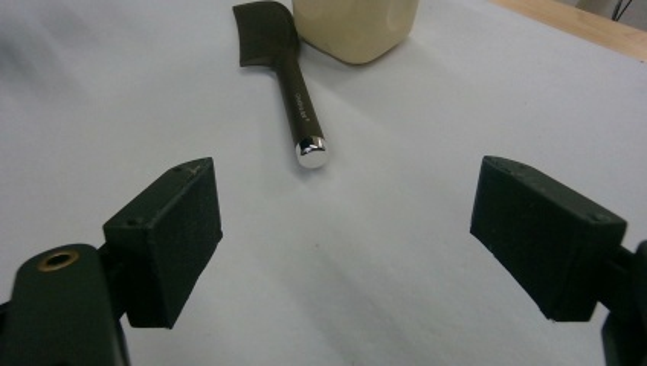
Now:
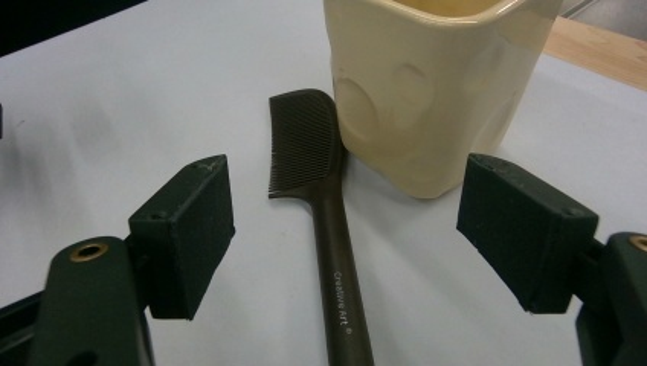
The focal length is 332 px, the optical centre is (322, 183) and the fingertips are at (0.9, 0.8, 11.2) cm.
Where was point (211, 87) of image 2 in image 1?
out of view
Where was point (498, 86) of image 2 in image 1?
out of view
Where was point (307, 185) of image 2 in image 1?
[270, 54]
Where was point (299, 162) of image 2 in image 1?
[263, 44]
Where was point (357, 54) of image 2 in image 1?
out of view
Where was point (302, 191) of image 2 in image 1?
[266, 59]
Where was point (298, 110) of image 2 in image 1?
[258, 14]
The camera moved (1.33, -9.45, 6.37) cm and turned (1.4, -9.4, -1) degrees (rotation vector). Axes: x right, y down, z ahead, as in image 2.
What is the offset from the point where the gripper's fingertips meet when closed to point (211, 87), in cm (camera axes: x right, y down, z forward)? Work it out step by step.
In image 1: out of view, so can't triangulate
Depth ≈ 29.0 cm
Right of the camera = (x − centre x) × depth / focal length = (211 − 322) × 29.0 / 332 = -9.7 cm
Down from the camera = (y − centre y) × depth / focal length = (87 − 183) × 29.0 / 332 = -8.4 cm
From the fingertips = (right, down, depth) − fingertips = (-9.7, -8.4, 29.0) − (0.9, 0.8, 11.2) = (-10.6, -9.2, 17.8) cm
Between the fingers? no
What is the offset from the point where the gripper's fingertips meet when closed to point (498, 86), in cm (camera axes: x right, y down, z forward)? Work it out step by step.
In image 1: out of view, so can't triangulate
Depth ≈ 14.0 cm
Right of the camera = (x − centre x) × depth / focal length = (498 − 322) × 14.0 / 332 = 7.4 cm
Down from the camera = (y − centre y) × depth / focal length = (86 − 183) × 14.0 / 332 = -4.1 cm
From the fingertips = (right, down, depth) − fingertips = (7.4, -4.1, 14.0) − (0.9, 0.8, 11.2) = (6.5, -4.9, 2.8) cm
Between the fingers? no
